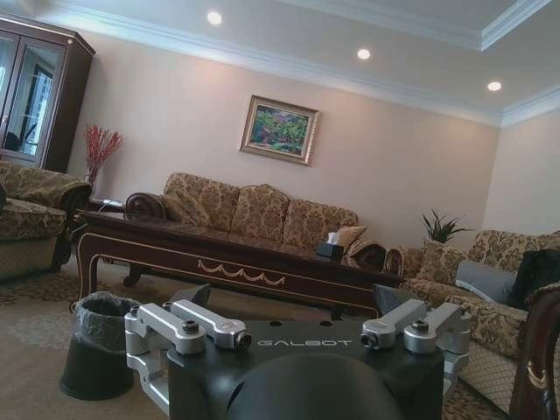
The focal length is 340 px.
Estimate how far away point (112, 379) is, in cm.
108.1
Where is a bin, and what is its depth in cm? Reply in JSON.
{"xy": [97, 346], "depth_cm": 105.3}
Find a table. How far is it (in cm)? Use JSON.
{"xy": [220, 257], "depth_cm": 176.7}
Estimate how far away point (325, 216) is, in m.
3.617
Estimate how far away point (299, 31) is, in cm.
339.0
